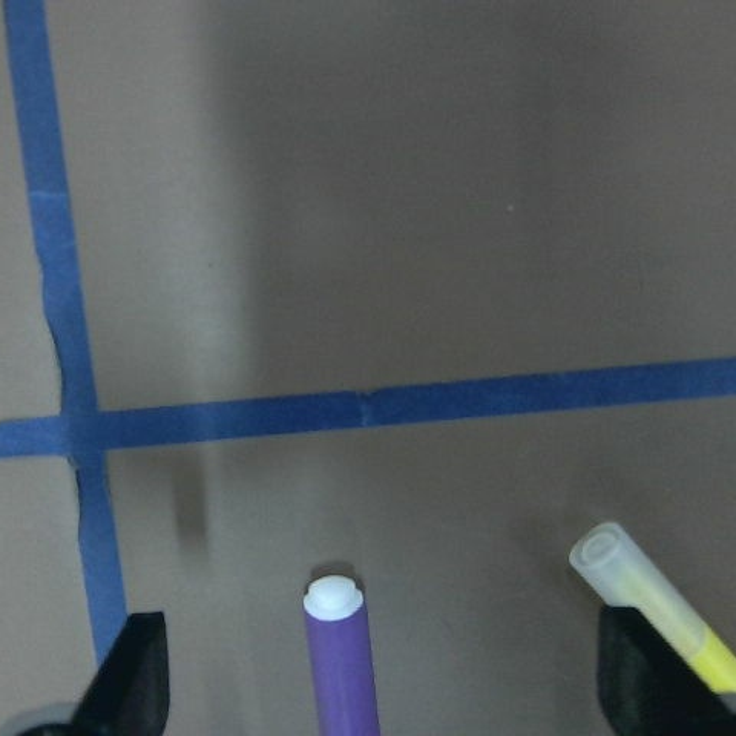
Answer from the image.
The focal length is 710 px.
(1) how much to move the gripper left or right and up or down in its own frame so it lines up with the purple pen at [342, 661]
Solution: left by 0.3 inches, down by 0.8 inches
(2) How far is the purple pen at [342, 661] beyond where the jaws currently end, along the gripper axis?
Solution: 0.9 inches
